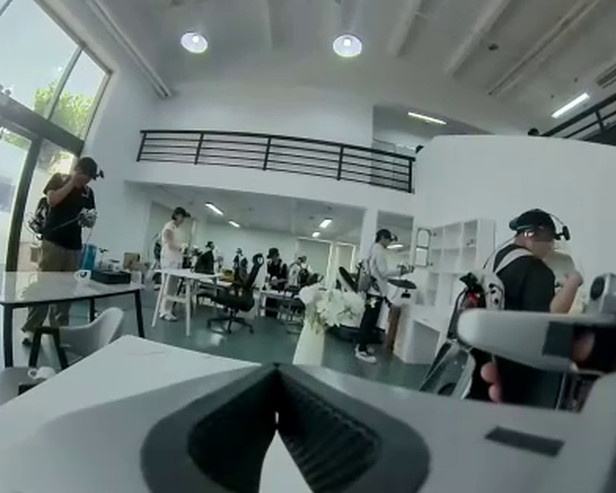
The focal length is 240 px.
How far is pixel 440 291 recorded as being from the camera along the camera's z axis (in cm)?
304.9

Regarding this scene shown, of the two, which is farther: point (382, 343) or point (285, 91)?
point (285, 91)

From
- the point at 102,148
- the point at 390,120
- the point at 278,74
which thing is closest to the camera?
the point at 102,148

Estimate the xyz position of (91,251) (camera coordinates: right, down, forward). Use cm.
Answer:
(-311.7, 8.0, 260.6)

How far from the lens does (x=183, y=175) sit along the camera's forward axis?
171.05 inches

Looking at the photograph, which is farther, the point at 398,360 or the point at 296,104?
the point at 296,104

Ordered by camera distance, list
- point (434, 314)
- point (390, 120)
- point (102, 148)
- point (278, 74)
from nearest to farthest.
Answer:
point (434, 314), point (102, 148), point (278, 74), point (390, 120)

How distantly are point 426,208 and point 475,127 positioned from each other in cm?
299.3

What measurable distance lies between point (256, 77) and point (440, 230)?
16.071ft

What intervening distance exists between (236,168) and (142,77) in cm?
335.9

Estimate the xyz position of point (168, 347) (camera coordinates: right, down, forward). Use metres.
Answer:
(-0.444, 0.336, 0.653)

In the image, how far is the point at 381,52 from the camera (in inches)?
184.94

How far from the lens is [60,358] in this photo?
2.152 feet

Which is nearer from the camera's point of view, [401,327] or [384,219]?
[401,327]

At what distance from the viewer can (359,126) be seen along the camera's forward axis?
477.1 centimetres

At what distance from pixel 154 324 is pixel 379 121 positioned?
22.061ft

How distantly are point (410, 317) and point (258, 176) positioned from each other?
355.9cm

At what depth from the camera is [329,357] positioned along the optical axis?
9.376 ft

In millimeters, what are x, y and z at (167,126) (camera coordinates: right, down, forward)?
(-3176, -2839, 4542)

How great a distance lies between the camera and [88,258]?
2.53 m

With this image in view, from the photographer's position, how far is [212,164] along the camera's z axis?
4.49 metres

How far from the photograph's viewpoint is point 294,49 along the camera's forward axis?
470.3 centimetres

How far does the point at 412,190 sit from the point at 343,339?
10.699 ft
